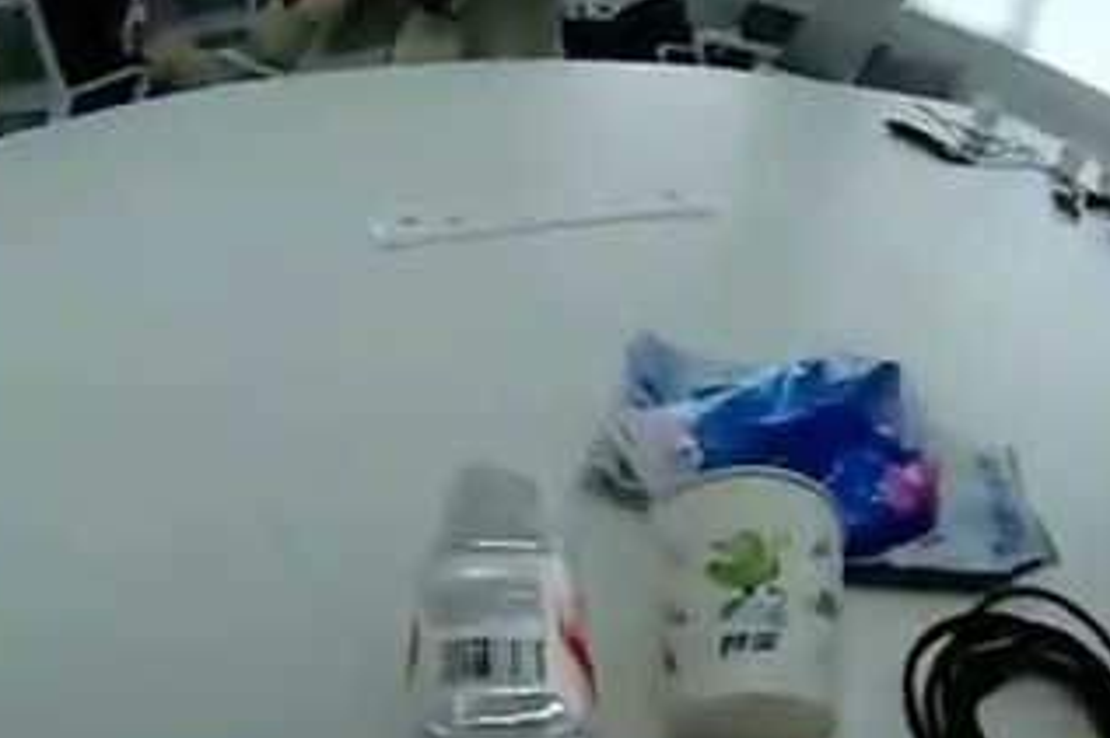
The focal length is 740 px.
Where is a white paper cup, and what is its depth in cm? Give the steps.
Pixel: (754, 536)
Endpoints: (663, 615), (835, 615)
Span in pixels = 835 - 663 = 172 px
Physical span ≈ 5.3 cm
Depth = focal length · physical span / span in pixels = 740 · 5.3 / 172 = 22.8 cm
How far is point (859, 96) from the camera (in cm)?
128.4
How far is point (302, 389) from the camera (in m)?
0.345
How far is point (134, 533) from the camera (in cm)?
26.0
